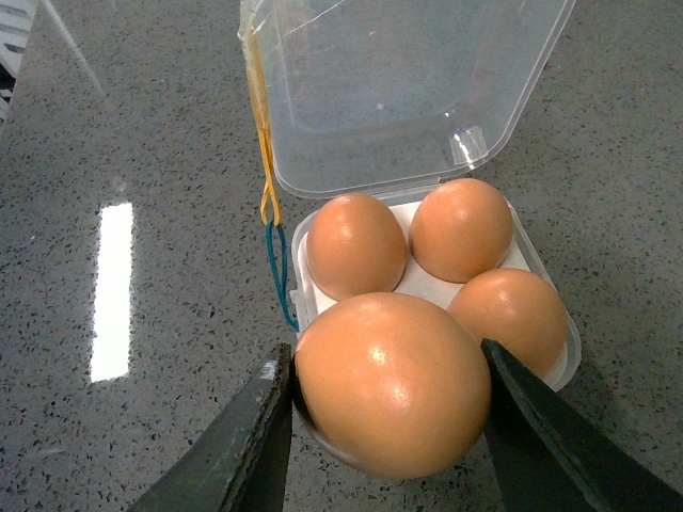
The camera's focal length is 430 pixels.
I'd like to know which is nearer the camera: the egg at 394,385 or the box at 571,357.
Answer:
the egg
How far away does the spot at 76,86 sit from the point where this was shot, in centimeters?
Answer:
roughly 30.7 cm
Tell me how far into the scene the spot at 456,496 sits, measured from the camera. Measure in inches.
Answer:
roughly 6.4 in
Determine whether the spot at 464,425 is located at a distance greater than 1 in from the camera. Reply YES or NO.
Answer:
YES
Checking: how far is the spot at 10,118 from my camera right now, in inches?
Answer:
roughly 11.4 in
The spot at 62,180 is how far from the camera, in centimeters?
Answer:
roughly 25.7 cm
